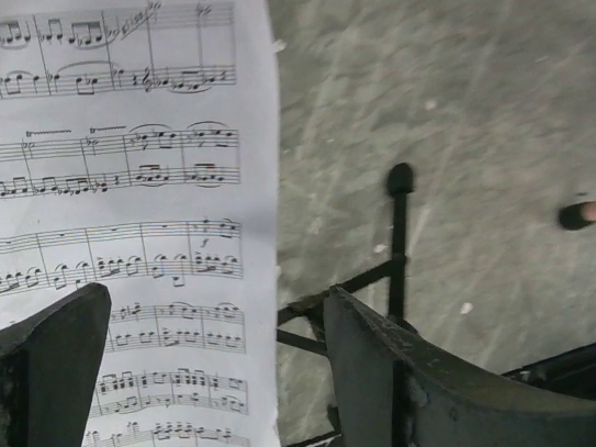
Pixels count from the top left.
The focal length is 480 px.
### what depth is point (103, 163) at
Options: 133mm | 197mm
197mm

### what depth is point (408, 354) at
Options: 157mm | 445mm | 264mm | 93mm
93mm

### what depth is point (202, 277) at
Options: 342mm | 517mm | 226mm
226mm

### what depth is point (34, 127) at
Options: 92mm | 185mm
185mm

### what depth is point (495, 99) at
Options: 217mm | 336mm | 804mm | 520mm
336mm

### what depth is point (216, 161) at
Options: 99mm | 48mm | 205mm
205mm

